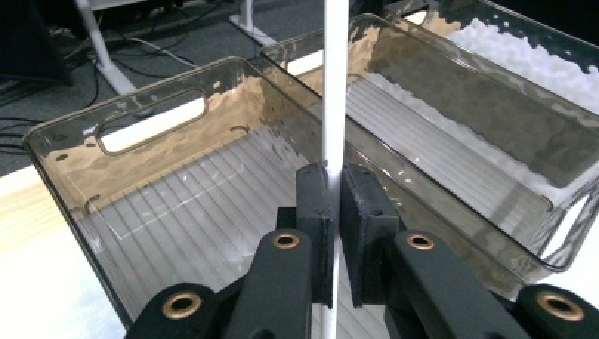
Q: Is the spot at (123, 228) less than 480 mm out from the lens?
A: Yes.
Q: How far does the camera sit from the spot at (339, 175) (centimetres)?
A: 10.7 cm.
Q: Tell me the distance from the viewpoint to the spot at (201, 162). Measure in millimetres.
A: 285 mm.
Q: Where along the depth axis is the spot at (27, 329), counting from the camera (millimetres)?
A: 193 mm.
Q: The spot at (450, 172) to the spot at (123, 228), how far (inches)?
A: 11.4 in.
